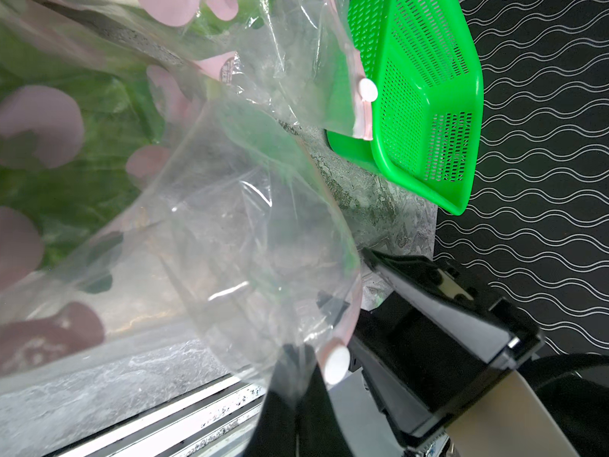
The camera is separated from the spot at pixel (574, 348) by 525 mm.
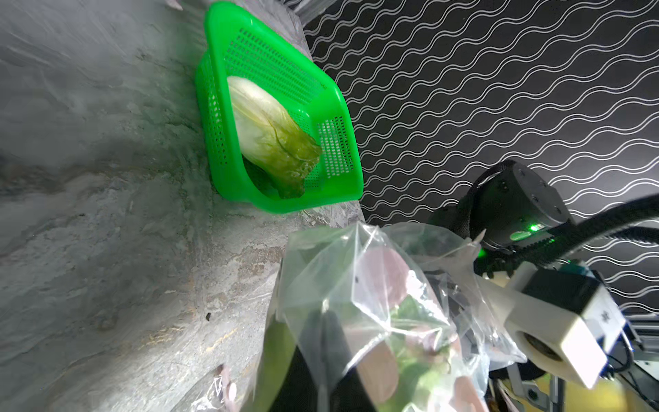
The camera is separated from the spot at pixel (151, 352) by 223 mm.
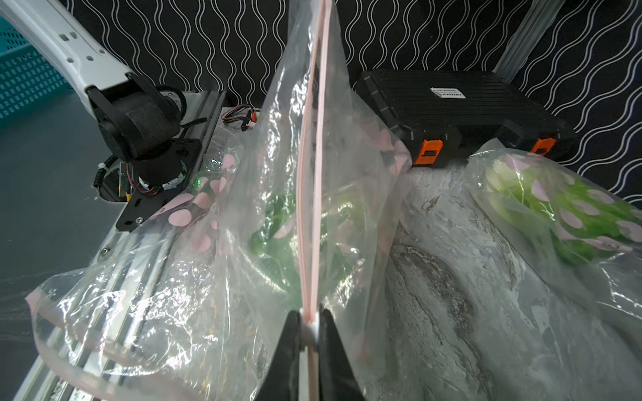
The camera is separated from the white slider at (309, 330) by 74 mm.
